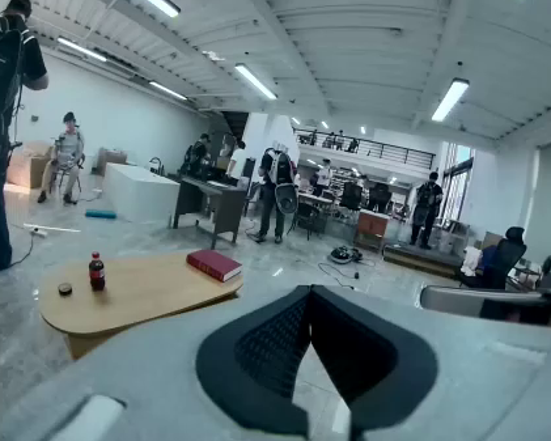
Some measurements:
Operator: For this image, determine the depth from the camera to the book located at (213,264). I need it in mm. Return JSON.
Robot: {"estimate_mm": 1127}
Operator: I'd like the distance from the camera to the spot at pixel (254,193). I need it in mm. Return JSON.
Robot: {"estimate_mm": 4872}
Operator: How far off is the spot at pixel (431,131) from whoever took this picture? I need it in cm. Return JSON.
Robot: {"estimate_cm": 298.6}
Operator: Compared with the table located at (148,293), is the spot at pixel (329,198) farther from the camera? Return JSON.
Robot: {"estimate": true}
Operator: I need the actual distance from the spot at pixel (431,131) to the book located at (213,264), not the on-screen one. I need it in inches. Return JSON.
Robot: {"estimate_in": 174.8}
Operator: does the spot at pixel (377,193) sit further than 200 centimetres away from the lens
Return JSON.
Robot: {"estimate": true}
